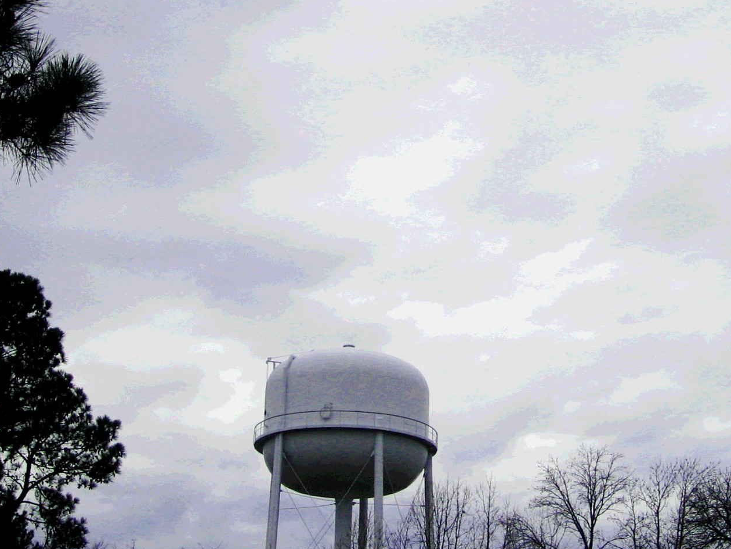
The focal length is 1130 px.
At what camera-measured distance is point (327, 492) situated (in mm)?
29275

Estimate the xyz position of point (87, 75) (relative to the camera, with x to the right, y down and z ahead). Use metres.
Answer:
(-1.71, -1.24, 7.22)

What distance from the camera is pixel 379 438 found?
90.1 ft

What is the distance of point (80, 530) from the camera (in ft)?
73.0

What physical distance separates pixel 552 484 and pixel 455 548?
32.9 feet

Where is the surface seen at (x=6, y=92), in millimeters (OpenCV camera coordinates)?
(-2193, -1121, 7197)

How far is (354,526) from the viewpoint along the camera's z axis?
3052 centimetres

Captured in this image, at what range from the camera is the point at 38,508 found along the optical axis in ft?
72.7

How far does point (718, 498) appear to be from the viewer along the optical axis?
2547 cm

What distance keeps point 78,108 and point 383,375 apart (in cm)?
2155

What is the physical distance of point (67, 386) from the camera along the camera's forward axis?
23.6m

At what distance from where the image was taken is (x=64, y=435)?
23.0m

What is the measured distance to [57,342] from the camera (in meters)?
24.2

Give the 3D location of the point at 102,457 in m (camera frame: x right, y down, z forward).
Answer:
(-5.17, 3.62, 23.11)

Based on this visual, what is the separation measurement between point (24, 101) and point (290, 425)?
2127cm

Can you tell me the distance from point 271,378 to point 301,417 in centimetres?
187
